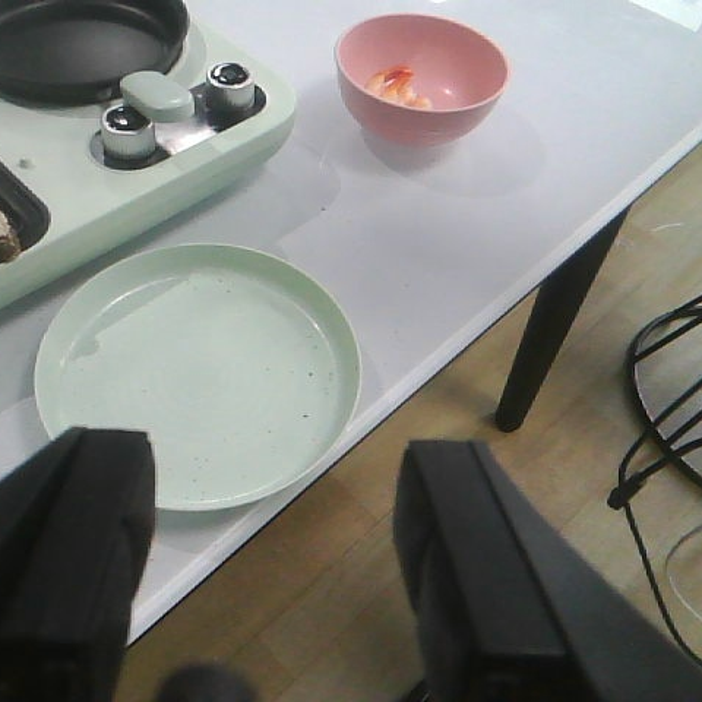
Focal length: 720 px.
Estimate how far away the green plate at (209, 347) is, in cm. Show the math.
Physical span ≈ 18.1 cm
Edge pixels: (79, 289), (325, 452)
Span in pixels = √((325 − 79)² + (452 − 289)²) = 295 px
Distance = focal length × physical span ÷ span in pixels = 720 × 18.1 ÷ 295 = 44.2 cm
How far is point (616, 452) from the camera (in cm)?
130.7
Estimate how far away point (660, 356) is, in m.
1.446
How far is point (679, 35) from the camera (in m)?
0.710
